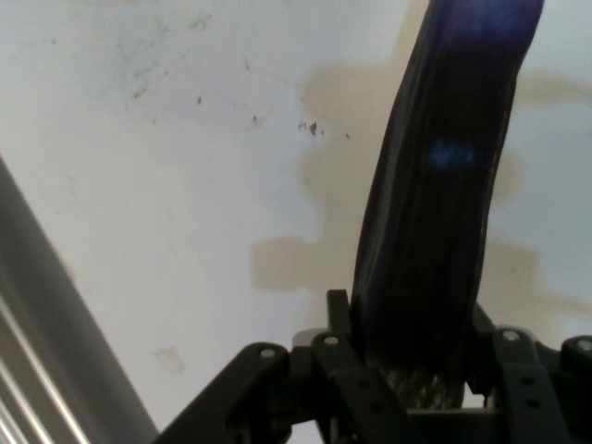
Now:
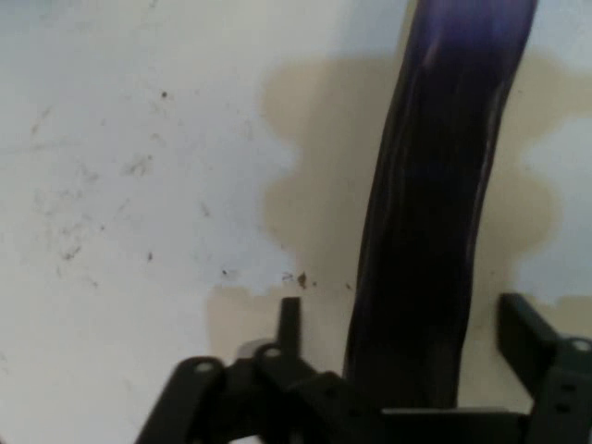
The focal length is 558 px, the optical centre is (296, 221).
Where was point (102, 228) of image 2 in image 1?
[166, 73]
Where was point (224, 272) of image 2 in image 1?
[254, 118]
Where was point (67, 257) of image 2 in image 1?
[135, 96]
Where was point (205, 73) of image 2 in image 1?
out of view
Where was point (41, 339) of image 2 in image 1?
[105, 164]
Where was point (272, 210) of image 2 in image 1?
[298, 68]
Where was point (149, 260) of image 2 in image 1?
[198, 103]
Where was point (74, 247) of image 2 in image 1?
[142, 87]
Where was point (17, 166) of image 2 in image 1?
[107, 16]
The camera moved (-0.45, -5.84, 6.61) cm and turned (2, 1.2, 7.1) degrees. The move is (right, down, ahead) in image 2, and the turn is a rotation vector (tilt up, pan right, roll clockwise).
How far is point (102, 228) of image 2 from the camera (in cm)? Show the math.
In image 1: (166, 73)
Lens distortion: small
Corrected for the turn = (166, 73) rotated by (-2, -1.2, -7.1) degrees = (139, 111)
Parallax in y = 111 - 228 = -117 px
Pixels from centre = 111 - 221 = -110 px
Depth = (focal length × move down - pixels from centre × move ahead) / parallax = (558 × (-5.84) - (-110) × 6.61) / (-117) = (-3258.72 - (-727.1)) / (-117) = -2531.62 / (-117) = 21.6 cm
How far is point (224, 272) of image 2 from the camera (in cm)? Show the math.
In image 1: (254, 118)
Lens distortion: small
Corrected for the turn = (254, 118) rotated by (-2, -1.2, -7.1) degrees = (231, 144)
Parallax in y = 144 - 272 = -128 px
Pixels from centre = 144 - 221 = -77 px
Depth = (focal length × move down - pixels from centre × move ahead) / parallax = (558 × (-5.84) - (-77) × 6.61) / (-128) = (-3258.72 - (-508.97)) / (-128) = -2749.75 / (-128) = 21.5 cm
